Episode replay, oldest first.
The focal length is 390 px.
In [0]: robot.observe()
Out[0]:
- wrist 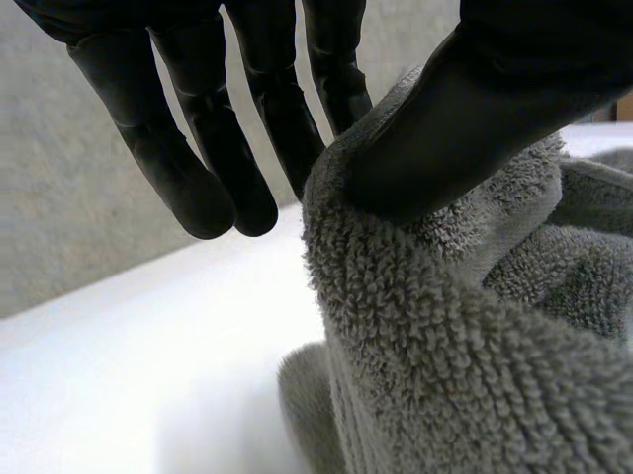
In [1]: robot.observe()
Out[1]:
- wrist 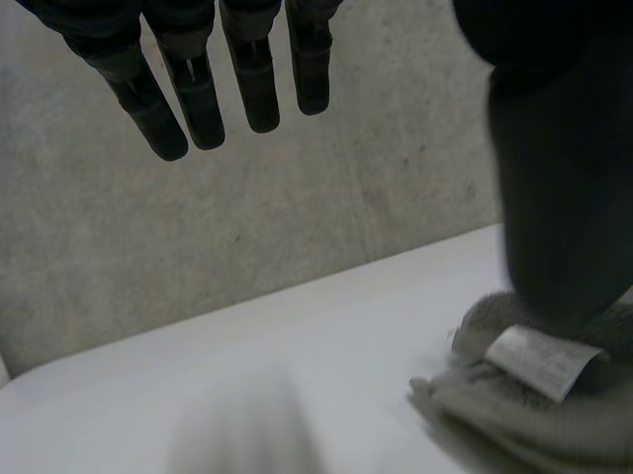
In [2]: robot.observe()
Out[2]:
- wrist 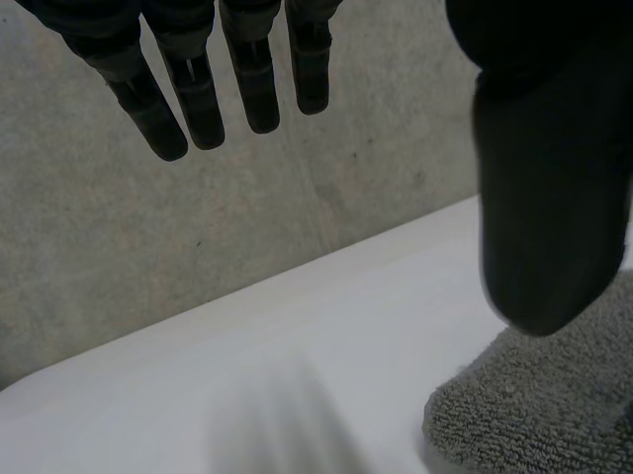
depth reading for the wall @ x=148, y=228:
24.4 inches.
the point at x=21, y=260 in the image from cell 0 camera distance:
23.4 inches.
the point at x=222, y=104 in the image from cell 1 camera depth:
23.0 inches.
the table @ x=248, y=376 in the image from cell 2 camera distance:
15.3 inches.
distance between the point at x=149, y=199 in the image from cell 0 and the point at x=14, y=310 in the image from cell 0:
10.6 inches.
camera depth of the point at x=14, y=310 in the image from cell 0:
23.8 inches.
